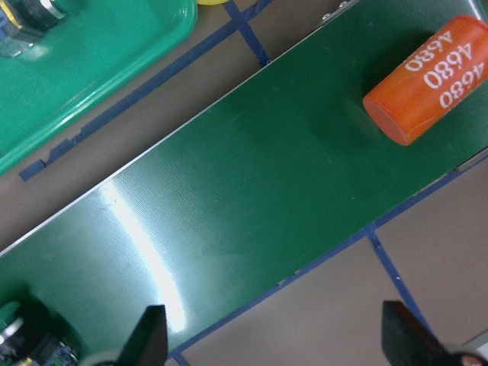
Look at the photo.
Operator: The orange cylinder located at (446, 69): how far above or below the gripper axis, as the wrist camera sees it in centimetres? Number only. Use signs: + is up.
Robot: 12.4
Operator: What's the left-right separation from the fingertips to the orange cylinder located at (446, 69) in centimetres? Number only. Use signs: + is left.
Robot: -12.0
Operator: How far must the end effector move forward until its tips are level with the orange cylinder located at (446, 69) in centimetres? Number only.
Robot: 8.6
